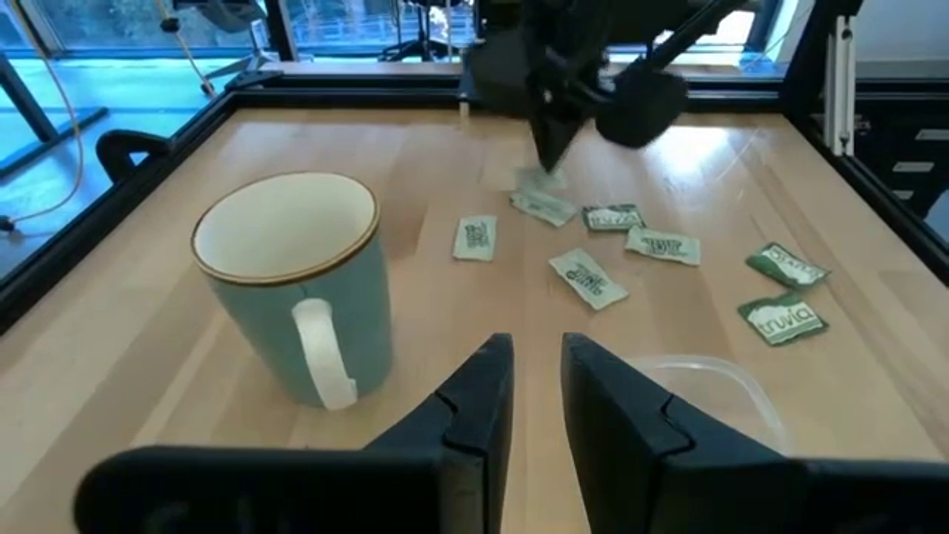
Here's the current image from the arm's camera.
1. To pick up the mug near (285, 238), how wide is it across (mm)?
83 mm, roughly.
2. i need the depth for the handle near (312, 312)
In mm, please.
About 222 mm from the camera.
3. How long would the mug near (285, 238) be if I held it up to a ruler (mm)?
close to 142 mm
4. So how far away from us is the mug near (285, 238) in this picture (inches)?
9.5 in.
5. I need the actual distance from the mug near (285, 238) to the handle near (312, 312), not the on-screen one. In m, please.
roughly 0.046 m
